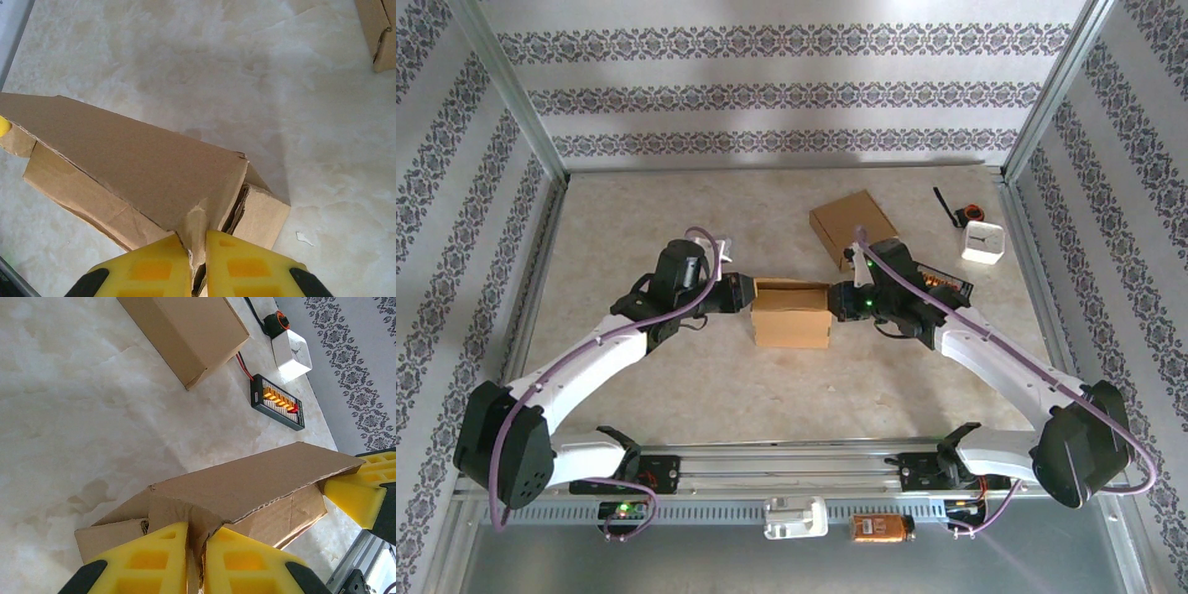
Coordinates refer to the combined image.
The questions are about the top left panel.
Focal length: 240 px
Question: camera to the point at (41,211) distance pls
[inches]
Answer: That's 15.5 inches.

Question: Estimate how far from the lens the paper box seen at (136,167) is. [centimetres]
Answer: The camera is 8.4 centimetres from the paper box seen at (136,167).

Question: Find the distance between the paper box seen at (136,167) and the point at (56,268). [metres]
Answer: I get 0.364 metres.

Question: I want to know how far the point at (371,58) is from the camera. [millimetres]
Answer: Somewhere near 222 millimetres.

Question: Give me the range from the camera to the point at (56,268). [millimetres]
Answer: Roughly 350 millimetres.

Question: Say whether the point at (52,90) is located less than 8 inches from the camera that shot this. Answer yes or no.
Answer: No

